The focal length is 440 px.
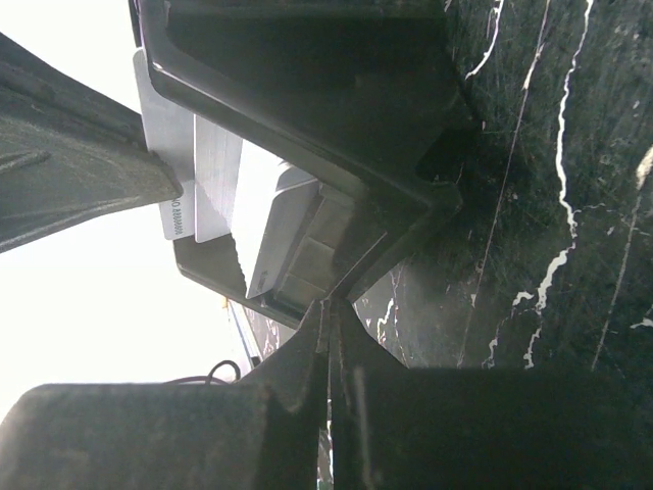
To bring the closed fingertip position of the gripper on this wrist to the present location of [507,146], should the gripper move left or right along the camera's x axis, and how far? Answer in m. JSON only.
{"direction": "right", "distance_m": 0.043}

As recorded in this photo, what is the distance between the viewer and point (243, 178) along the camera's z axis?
126 mm

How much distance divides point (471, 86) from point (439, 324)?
0.253ft

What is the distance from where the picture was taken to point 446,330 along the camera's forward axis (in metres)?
0.147

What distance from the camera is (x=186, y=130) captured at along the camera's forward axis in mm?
123

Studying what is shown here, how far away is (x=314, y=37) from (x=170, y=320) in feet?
2.440

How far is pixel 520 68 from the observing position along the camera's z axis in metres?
0.100

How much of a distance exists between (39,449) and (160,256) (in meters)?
0.720

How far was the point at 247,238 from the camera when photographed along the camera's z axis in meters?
0.138

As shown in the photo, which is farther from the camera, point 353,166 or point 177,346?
point 177,346

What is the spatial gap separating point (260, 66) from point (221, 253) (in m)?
0.104

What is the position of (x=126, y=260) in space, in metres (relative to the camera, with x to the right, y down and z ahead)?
(-0.309, 0.025, 0.688)

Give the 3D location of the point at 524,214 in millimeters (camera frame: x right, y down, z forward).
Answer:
(48, -7, 106)

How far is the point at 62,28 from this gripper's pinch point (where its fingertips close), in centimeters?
55.2

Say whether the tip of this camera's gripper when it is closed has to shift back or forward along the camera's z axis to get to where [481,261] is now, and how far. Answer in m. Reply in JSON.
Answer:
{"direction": "back", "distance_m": 0.024}

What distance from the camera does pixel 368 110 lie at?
0.098 m

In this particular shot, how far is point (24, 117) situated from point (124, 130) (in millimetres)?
24

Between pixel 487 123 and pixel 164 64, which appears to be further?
pixel 487 123

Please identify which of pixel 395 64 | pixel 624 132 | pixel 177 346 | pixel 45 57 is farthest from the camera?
pixel 177 346

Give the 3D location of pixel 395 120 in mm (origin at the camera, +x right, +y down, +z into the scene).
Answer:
(16, -28, 101)

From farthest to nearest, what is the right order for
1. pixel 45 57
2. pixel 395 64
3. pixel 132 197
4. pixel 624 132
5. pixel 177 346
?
pixel 177 346
pixel 45 57
pixel 132 197
pixel 395 64
pixel 624 132

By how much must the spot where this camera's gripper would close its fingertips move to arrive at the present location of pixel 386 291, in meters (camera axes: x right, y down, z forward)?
(0.023, -0.001, 0.036)

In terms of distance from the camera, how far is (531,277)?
0.353ft

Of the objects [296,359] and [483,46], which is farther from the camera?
[483,46]

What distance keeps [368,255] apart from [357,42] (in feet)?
0.172

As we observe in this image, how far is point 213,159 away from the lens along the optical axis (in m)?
0.123

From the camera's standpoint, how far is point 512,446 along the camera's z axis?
0.030m
